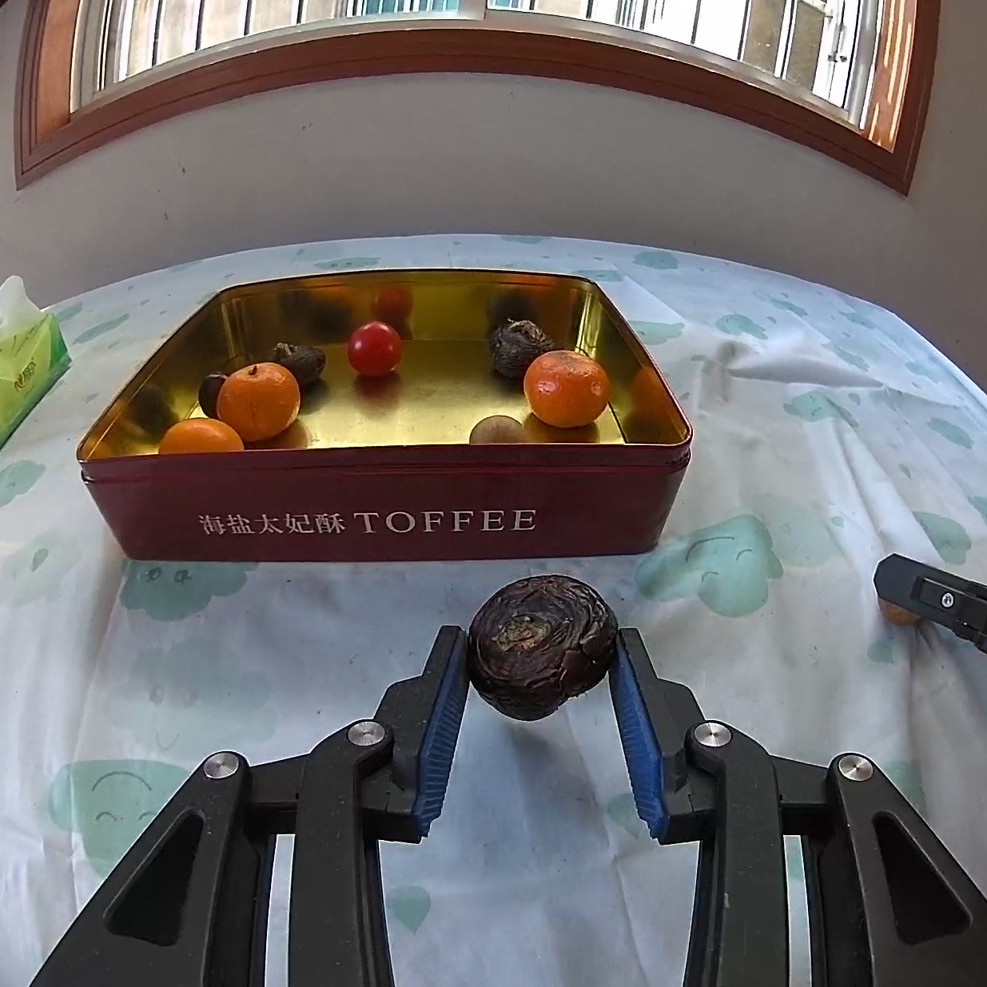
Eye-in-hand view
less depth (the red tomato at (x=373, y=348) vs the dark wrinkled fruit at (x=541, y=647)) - the dark wrinkled fruit
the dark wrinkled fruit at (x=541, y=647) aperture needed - 3.7 cm
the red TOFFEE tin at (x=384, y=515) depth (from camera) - 15.5 cm
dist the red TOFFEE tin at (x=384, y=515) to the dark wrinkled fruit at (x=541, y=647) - 7.5 cm
